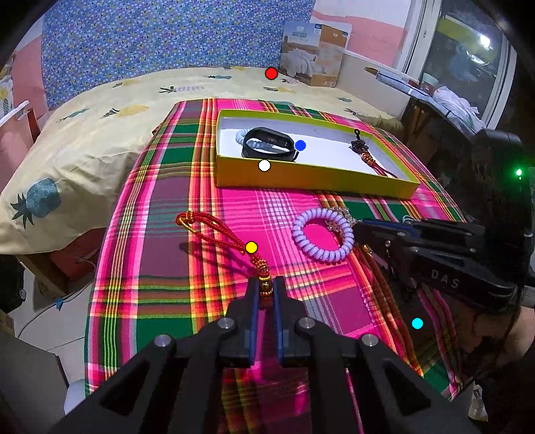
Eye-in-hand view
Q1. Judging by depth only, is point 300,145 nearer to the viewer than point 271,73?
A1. Yes.

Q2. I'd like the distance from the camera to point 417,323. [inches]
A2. 5.1

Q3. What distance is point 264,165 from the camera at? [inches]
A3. 7.1

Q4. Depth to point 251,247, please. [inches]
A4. 6.1

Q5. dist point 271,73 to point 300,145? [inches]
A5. 53.8

